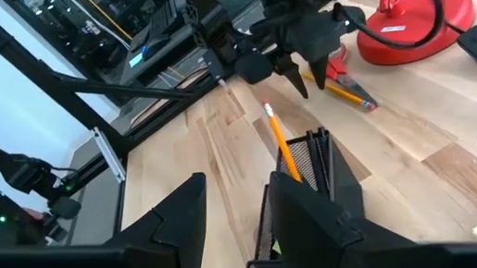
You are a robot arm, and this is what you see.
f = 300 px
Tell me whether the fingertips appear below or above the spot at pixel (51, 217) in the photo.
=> Above
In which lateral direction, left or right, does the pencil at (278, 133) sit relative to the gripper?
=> Right
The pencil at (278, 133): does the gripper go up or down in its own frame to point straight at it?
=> Down
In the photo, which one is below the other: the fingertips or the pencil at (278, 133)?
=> The fingertips
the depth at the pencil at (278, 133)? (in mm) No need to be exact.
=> 313 mm
